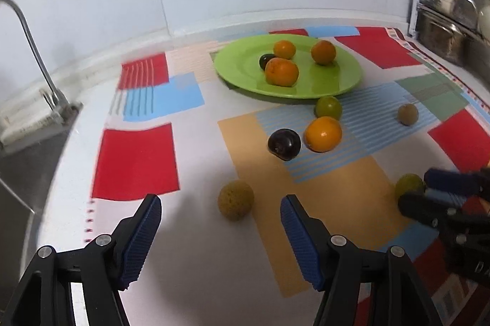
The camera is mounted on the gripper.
Question: Farther one, the rough yellow-green fruit at pixel <236, 199> or the smaller green fruit at pixel <328, 107>?
Answer: smaller green fruit

Question: Which is at less depth: the green plate or the brownish fruit at pixel <407, 114>?
Answer: brownish fruit

Question: Work out which of the patterned cloth and the dark plum is closer to the camera.
Answer: dark plum

Question: Could a parallel gripper set to 1 cm close around the dark plum?
Answer: nope

